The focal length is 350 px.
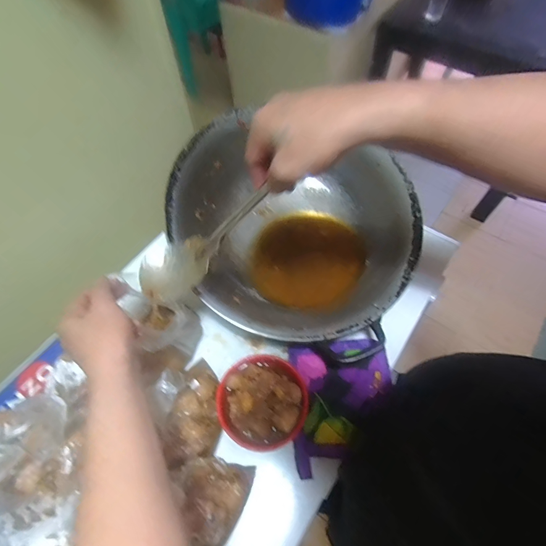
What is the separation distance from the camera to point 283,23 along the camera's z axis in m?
1.22

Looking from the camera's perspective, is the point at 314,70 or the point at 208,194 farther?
the point at 314,70

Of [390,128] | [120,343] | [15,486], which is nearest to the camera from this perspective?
[390,128]

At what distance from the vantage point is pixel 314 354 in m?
0.58

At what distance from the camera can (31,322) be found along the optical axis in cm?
74.4

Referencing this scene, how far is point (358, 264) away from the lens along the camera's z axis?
0.65 meters

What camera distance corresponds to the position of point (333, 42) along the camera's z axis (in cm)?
123.2

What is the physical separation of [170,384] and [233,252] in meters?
0.26

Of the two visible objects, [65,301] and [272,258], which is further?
[65,301]

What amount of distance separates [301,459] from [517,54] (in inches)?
55.24

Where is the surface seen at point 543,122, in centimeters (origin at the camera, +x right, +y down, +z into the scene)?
(19.5, -10.8, 25.1)

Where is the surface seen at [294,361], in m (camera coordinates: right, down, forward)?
(0.036, 0.146, 0.575)

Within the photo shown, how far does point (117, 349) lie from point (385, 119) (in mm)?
328

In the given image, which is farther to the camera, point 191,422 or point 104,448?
point 191,422

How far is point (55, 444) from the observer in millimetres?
476

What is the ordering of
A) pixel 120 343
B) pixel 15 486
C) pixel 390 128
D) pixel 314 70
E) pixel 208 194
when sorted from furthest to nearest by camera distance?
pixel 314 70
pixel 208 194
pixel 15 486
pixel 120 343
pixel 390 128

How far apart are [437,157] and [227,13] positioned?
1.31 m

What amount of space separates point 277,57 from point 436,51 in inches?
22.64

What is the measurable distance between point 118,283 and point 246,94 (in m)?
1.35

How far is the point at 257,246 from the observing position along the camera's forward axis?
0.66 meters

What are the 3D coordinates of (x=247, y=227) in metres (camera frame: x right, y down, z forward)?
(-0.050, -0.088, 0.676)

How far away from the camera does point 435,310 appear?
4.819 ft

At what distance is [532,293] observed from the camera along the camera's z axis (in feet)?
5.18
